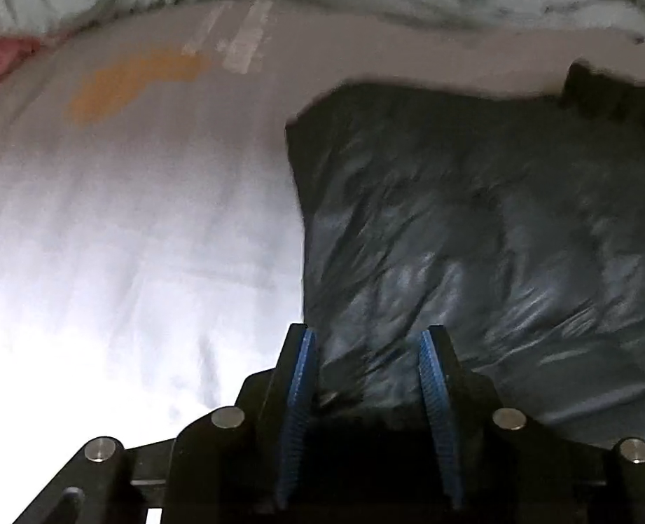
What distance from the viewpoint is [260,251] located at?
0.678 feet

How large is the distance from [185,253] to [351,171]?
0.091 meters

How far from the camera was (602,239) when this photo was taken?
5.80 inches

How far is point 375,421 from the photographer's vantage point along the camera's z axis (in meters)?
0.121

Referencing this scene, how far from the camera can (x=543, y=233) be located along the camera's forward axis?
5.99 inches

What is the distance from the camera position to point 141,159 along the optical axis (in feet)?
0.843

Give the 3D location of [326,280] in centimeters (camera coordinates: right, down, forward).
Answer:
(0.1, 0.7, 15.4)

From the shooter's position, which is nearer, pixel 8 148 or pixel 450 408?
pixel 450 408

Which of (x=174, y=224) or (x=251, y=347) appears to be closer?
(x=251, y=347)

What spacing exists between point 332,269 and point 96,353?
109mm

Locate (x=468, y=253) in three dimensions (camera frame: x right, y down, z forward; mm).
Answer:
(52, -3, 149)

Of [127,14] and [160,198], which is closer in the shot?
[160,198]

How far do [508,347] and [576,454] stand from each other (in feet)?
0.219

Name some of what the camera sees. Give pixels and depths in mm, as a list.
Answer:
- white bed sheet (50,284): 189 mm
- dark shiny puffer jacket (609,249): 144 mm

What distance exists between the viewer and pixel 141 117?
29.4 centimetres

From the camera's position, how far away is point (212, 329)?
17.7 cm

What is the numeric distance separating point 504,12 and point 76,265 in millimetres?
477

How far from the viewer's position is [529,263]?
14.5 centimetres
